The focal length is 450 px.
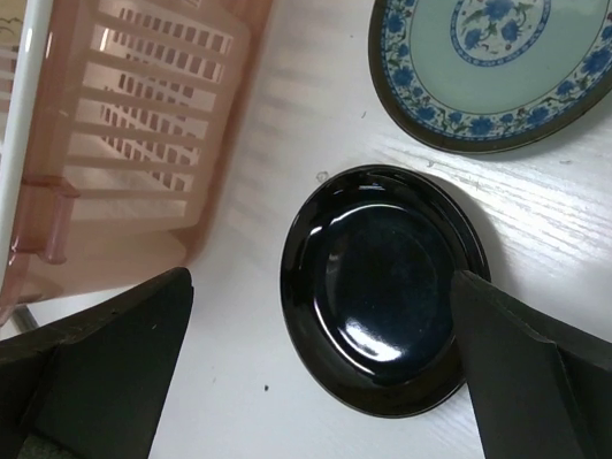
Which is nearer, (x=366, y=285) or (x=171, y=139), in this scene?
(x=366, y=285)

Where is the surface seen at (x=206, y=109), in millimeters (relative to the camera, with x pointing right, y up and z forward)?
(-76, 92, 349)

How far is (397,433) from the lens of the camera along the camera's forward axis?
0.906ft

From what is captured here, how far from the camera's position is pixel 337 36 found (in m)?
0.313

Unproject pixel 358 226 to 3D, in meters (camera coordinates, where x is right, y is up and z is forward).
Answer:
(0.033, 0.002, 0.286)

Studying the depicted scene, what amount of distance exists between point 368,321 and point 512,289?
91mm

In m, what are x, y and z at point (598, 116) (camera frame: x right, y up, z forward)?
(0.139, 0.054, 0.203)

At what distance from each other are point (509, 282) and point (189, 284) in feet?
0.543

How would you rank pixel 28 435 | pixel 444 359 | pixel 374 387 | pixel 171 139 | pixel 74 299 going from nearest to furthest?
pixel 28 435 → pixel 444 359 → pixel 374 387 → pixel 171 139 → pixel 74 299

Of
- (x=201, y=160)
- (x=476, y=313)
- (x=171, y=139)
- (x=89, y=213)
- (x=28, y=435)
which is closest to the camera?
(x=28, y=435)

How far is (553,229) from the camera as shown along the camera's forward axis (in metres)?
0.217

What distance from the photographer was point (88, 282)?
0.348 metres

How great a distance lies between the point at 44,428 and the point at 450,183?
22.5cm

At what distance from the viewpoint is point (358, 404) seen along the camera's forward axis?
0.906 ft

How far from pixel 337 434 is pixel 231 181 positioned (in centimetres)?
21.6

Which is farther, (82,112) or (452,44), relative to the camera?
(82,112)

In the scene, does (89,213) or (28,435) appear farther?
(89,213)

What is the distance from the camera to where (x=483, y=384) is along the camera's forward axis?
0.371 feet

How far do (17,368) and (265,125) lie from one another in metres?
0.308

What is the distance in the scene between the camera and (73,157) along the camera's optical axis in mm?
283

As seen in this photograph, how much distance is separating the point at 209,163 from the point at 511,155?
0.236m

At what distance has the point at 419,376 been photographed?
0.835ft

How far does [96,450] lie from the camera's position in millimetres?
96
